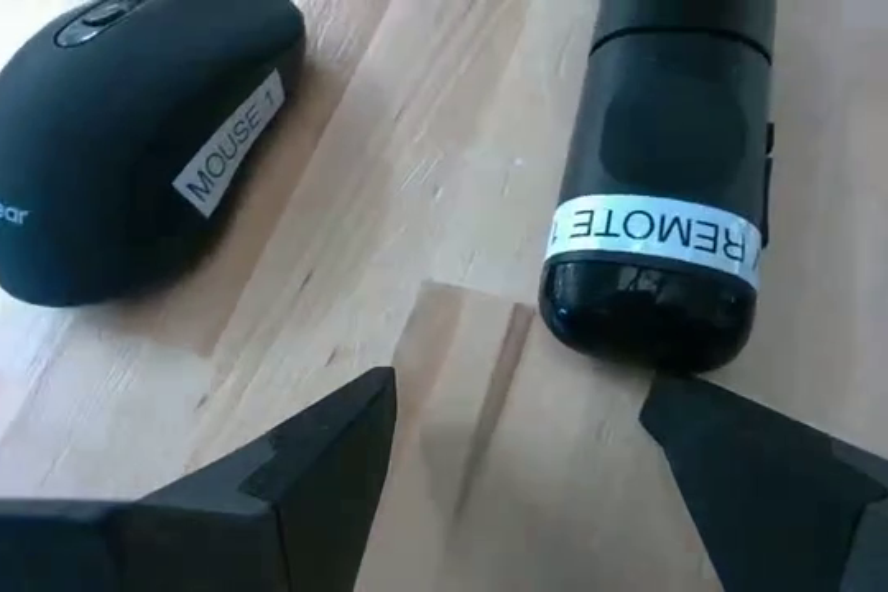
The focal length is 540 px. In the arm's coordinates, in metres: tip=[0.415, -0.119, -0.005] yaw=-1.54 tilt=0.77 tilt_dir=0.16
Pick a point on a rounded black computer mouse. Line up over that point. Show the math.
Rounded black computer mouse: pixel (119, 138)
Where the gripper would land: (526, 398)
Gap right in the image ≈ -0.085 m
Gap up in the image ≈ 0.054 m
Image right, in the arm's axes = (cos(yaw), sin(yaw)) = (cos(-1.54), sin(-1.54)) = (0.031, -1.000)
Image up, in the arm's axes = (-sin(yaw), cos(yaw)) = (1.000, 0.031)
Move = gap right × image right + gap up × image up = -0.085 × (0.031, -1.000) + 0.054 × (1.000, 0.031) = (0.051, 0.087) m
Goal = tip + move = (0.415, -0.119) + (0.051, 0.087) = (0.466, -0.032) m
Length of the move = √(0.051² + 0.087²) = 0.101 m
Lined up before the move (within 0.02 m)? 0.101 ≥ 0.02, so no
